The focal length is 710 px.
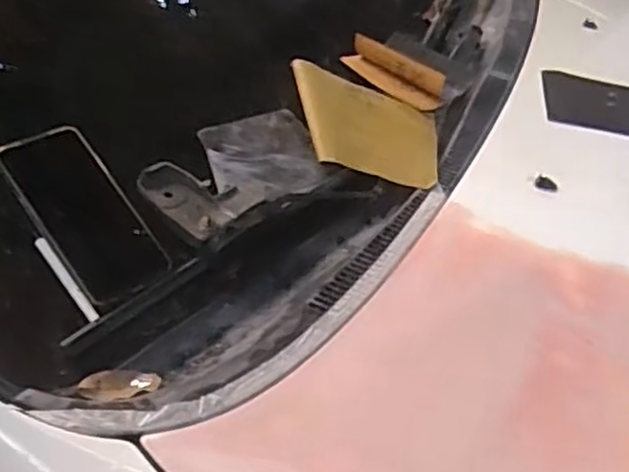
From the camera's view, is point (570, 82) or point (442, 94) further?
point (570, 82)

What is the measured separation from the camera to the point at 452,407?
545 mm

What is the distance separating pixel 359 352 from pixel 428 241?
0.525 ft

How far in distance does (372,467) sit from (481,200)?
1.116 feet

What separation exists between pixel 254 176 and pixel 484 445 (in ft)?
1.183

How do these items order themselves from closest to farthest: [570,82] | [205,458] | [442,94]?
[205,458] < [442,94] < [570,82]

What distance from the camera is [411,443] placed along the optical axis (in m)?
0.526

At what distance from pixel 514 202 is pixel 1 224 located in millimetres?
498

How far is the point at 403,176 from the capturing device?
0.771m

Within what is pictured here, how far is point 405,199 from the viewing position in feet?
2.525

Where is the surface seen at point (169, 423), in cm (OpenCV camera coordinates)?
(-10.4, 13.5, 51.6)

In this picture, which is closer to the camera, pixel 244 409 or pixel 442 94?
pixel 244 409

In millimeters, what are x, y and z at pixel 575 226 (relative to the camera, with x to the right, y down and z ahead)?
(271, -9, 734)

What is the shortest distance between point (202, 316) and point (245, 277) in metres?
0.059

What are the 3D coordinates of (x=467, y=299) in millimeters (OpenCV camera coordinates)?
(134, 56, 622)

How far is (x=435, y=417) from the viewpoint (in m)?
0.540

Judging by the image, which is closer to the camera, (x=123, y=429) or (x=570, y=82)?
(x=123, y=429)

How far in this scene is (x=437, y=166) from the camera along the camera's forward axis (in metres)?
0.792

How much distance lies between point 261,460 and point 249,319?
0.496 feet

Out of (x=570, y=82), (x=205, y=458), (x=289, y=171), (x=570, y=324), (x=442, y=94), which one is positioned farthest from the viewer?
(x=570, y=82)

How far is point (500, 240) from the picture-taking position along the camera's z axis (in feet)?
2.295

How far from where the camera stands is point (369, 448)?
52.2cm

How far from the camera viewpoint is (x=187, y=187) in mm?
681
